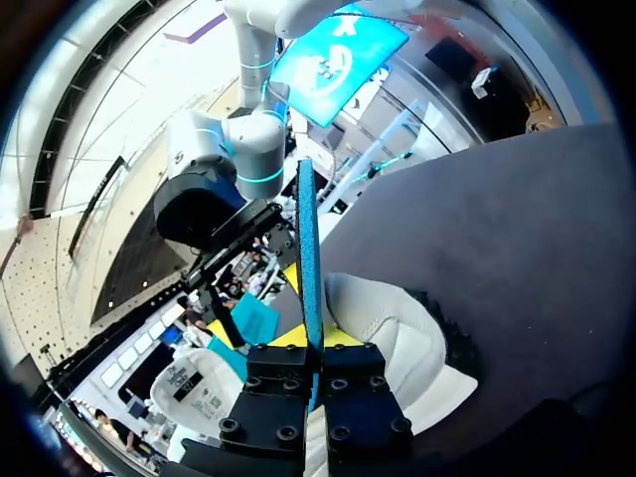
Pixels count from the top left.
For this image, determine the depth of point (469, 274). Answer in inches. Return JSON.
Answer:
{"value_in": 6.5}
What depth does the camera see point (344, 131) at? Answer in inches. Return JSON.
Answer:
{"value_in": 176.0}
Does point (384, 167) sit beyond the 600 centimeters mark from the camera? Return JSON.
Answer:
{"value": false}
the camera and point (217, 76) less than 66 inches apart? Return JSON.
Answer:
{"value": false}
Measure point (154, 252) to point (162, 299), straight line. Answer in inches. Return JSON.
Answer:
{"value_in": 61.3}
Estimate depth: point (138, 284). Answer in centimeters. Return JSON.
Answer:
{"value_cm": 500.2}
